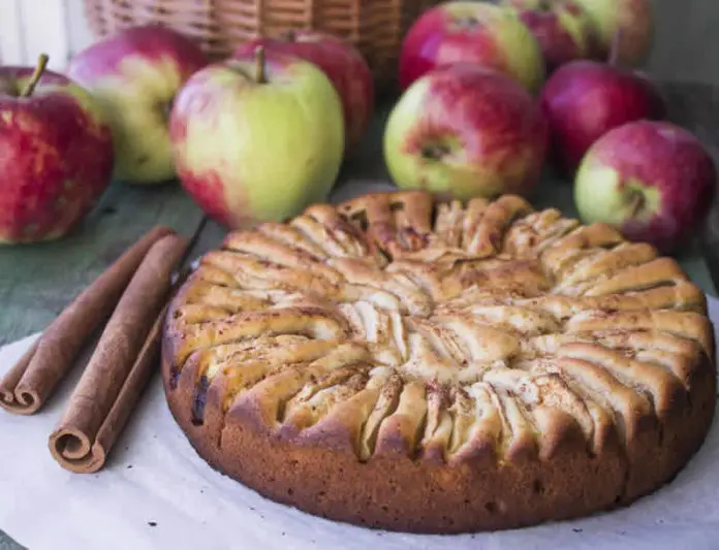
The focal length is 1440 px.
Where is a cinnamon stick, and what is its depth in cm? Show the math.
Location: (119, 365)
Endpoints: (71, 468), (177, 235)
Size in pixels = sqrt((177 - 71)^2 + (468 - 235)^2) = 256 px
Physical size: about 10.0 cm
Distance from the camera = focal length * physical size / size in pixels = 1440 * 10.0 / 256 = 56.2 cm
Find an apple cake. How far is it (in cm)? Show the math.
Location: (439, 364)
Endpoints: (162, 352), (712, 373)
Size in pixels = sqrt((712 - 162)^2 + (373 - 352)^2) = 550 px
Physical size: about 20.3 cm
Distance from the camera = focal length * physical size / size in pixels = 1440 * 20.3 / 550 = 53.1 cm
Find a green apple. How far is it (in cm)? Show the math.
Location: (258, 138)
Endpoints: (182, 184), (335, 91)
Size in pixels = sqrt((335 - 182)^2 + (184 - 91)^2) = 179 px
Physical size: about 8.2 cm
Distance from the camera = focal length * physical size / size in pixels = 1440 * 8.2 / 179 = 66.0 cm
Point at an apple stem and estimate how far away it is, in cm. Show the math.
Location: (35, 75)
Endpoints: (25, 96), (47, 54)
Size in pixels = sqrt((47 - 25)^2 + (96 - 54)^2) = 47 px
Physical size: about 2.1 cm
Distance from the camera = focal length * physical size / size in pixels = 1440 * 2.1 / 47 = 64.3 cm
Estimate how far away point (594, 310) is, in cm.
55.8
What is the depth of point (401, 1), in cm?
79.4
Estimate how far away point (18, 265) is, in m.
0.661
